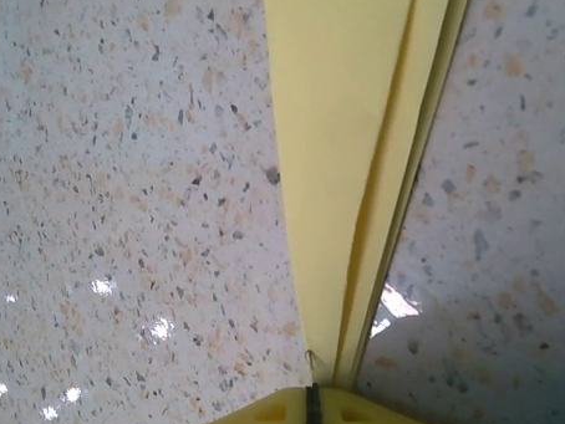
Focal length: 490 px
**Question:** Camera-to-spot at (47, 224) range in millimeters?
**Answer:** 163

**Question:** Depth to the spot at (452, 81), please. Answer in millimeters.
**Answer:** 73

**Question:** distance camera the spot at (294, 248)
Answer in millimeters.
**Answer:** 93

**Question:** Which of these is closer to the viewer: the spot at (57, 372) or the spot at (196, 179)?
**Answer:** spot at (196, 179)

